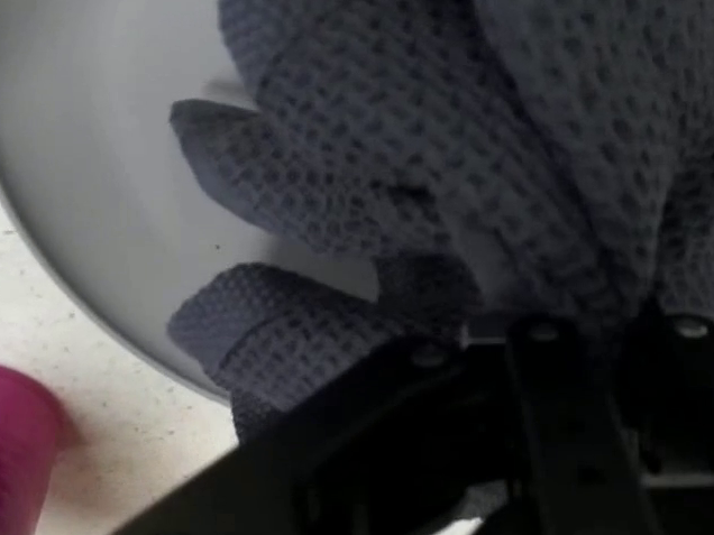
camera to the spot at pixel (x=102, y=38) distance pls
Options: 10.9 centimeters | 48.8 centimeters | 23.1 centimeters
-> 23.1 centimeters
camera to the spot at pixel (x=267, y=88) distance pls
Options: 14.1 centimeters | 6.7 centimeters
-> 14.1 centimeters
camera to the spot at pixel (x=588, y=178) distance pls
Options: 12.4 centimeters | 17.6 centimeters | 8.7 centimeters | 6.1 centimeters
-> 12.4 centimeters
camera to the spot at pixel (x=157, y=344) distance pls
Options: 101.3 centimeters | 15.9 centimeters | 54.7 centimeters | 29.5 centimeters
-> 29.5 centimeters
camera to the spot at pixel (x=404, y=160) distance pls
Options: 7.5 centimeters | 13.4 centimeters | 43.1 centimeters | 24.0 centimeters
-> 13.4 centimeters
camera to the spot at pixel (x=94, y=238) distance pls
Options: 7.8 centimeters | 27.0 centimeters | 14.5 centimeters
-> 27.0 centimeters
